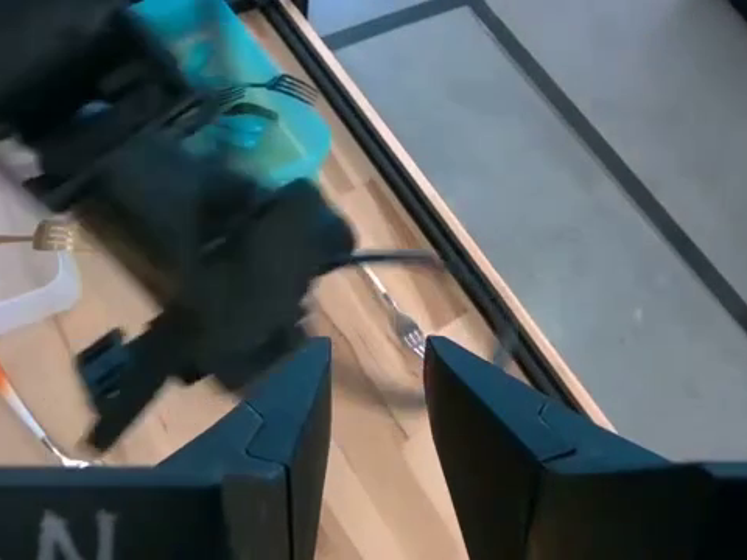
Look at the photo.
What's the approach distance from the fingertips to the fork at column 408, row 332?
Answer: ~34 cm
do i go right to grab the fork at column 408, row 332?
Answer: Yes
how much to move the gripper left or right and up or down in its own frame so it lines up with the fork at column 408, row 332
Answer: 5 cm right, 17 cm down
